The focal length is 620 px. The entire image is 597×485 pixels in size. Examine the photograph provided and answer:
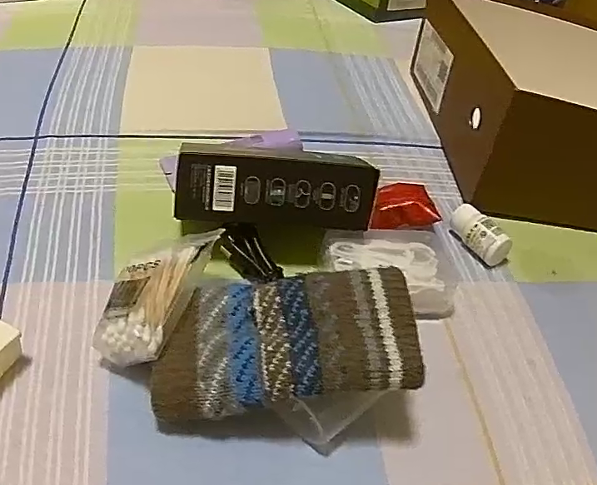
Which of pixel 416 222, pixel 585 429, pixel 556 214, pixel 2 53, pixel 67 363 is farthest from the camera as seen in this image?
pixel 2 53

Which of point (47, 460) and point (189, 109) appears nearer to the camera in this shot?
point (47, 460)

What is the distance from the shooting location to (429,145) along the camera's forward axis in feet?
1.92

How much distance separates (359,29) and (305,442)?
58.0 cm

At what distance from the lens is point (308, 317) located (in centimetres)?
33.0

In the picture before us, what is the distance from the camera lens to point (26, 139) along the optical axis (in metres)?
0.50

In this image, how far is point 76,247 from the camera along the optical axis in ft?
1.35

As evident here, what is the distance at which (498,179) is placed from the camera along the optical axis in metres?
0.49

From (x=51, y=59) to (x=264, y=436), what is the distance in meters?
0.47

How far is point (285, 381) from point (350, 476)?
2.70 inches

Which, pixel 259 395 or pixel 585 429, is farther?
pixel 585 429

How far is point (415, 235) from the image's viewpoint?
1.436ft

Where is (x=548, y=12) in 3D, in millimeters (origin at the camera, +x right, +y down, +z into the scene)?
(288, -271, 638)

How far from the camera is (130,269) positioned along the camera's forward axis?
0.36m

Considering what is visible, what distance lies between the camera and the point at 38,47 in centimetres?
61.3

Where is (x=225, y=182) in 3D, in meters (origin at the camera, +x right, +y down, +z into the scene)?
(-0.046, -0.038, 0.390)

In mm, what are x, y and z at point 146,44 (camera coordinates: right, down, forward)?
(-159, -221, 643)

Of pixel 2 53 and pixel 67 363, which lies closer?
pixel 67 363

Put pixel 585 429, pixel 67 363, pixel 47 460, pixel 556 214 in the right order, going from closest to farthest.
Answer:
pixel 47 460, pixel 67 363, pixel 585 429, pixel 556 214

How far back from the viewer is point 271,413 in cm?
33.7

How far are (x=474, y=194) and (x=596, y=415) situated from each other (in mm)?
208

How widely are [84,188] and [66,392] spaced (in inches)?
7.43

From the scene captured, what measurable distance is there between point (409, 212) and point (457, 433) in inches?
6.77
